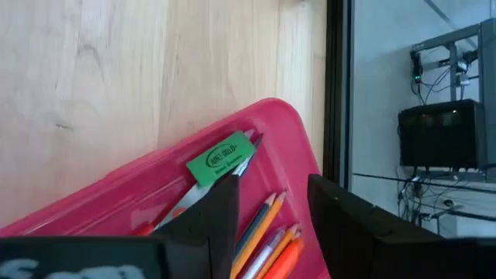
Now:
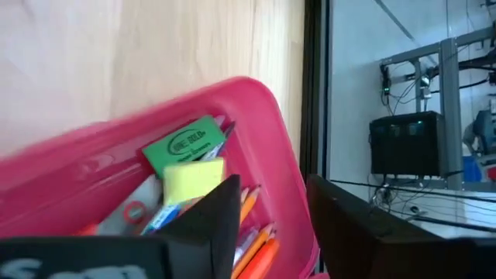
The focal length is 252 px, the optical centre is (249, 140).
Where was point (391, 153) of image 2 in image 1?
[422, 145]
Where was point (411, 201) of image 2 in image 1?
[444, 194]
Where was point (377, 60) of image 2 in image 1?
[407, 46]
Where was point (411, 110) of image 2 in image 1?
[445, 98]
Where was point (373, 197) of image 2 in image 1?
[403, 190]
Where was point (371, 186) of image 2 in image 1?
[398, 180]
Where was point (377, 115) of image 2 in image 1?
[406, 104]
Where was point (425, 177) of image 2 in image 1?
[461, 170]
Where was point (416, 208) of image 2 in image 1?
[450, 201]
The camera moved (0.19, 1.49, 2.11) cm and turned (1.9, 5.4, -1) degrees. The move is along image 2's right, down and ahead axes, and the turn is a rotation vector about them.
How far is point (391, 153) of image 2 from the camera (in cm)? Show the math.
Same point in image 1: (422, 145)
Lens distortion: small
With the camera's turn undone = (422, 145) rotated by (-1.9, -5.4, 1) degrees = (389, 156)
Shift in y = 156 − 153 = 3 px, too small to triangulate
Depth ≈ 193.5 cm
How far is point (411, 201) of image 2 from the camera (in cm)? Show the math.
Same point in image 1: (444, 194)
Lens distortion: small
With the camera's turn undone = (444, 194) rotated by (-1.9, -5.4, 1) degrees = (409, 202)
Shift in x = 409 − 411 = -2 px, too small to triangulate
Depth ≈ 237.0 cm
